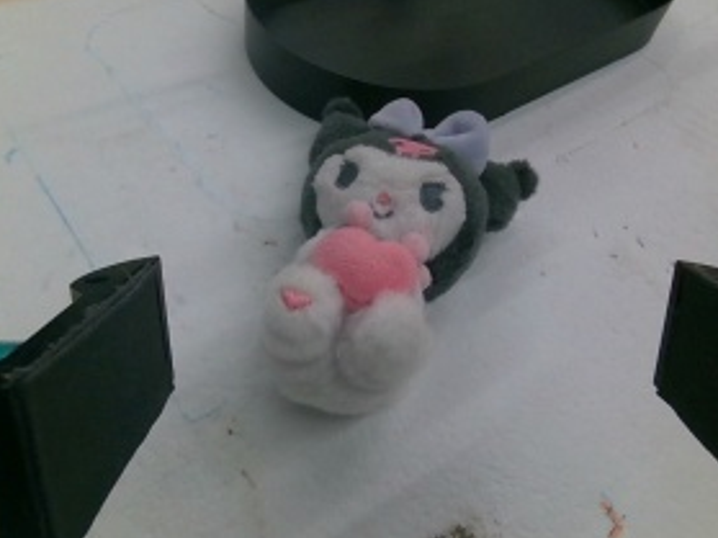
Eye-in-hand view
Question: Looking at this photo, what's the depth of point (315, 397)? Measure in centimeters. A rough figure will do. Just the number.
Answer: 16

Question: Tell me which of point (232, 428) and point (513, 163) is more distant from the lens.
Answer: point (513, 163)

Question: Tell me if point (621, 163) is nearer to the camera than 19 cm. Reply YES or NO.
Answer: NO

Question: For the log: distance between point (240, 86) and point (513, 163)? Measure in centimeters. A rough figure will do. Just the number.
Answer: 14

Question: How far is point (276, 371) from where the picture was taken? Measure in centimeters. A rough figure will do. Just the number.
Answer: 16

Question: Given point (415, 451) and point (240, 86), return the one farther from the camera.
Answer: point (240, 86)

